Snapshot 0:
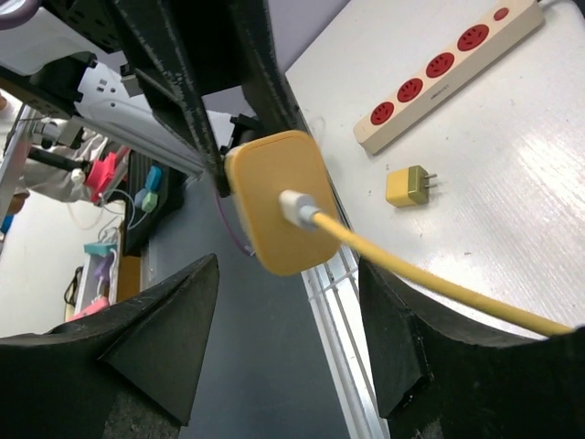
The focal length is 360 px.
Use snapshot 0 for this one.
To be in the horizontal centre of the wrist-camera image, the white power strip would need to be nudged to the left.
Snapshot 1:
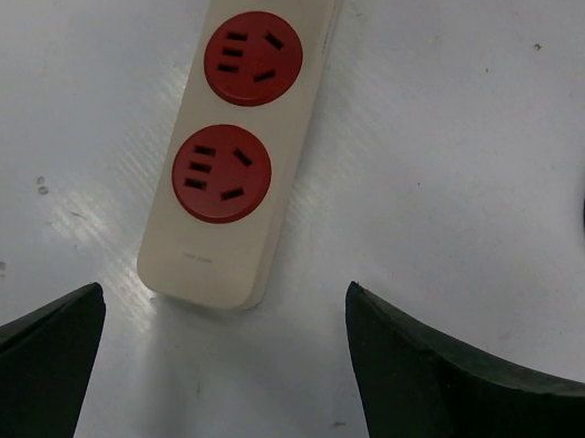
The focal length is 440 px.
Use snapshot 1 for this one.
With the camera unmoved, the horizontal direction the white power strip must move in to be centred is right.
